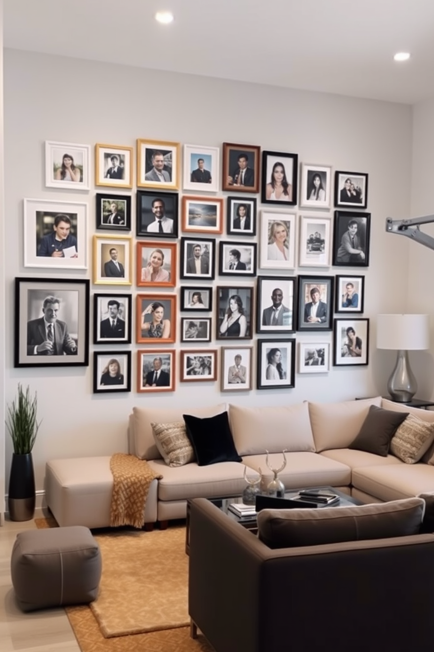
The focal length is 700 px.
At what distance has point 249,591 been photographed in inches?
98.7

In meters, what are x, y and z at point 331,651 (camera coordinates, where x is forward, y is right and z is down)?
(2.53, 0.42, 1.18)

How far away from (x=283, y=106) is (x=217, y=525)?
4.04 m

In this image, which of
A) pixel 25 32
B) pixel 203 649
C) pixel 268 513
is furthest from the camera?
pixel 25 32

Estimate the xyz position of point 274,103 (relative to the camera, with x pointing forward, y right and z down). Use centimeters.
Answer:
(582, 48, -186)

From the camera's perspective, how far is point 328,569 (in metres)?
2.53

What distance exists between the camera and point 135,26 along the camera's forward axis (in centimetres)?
460

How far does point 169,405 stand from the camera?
5588 millimetres

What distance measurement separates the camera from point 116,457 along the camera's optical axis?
510 cm

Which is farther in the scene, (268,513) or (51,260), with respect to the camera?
(51,260)

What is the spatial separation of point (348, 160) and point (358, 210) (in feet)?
1.45

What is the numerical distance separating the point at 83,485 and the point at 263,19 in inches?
127

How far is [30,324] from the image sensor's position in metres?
5.08

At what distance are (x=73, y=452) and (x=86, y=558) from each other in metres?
1.85

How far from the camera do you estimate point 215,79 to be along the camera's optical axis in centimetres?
560

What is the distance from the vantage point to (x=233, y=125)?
224 inches

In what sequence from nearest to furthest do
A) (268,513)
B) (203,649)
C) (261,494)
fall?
1. (268,513)
2. (203,649)
3. (261,494)

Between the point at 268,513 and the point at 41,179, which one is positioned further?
the point at 41,179

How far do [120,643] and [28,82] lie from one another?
12.6 ft

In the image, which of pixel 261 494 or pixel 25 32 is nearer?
pixel 261 494

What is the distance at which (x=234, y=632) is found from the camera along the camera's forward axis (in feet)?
8.67

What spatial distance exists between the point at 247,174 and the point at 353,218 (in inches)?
42.7

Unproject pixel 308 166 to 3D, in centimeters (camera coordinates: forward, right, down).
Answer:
(594, 78, -136)
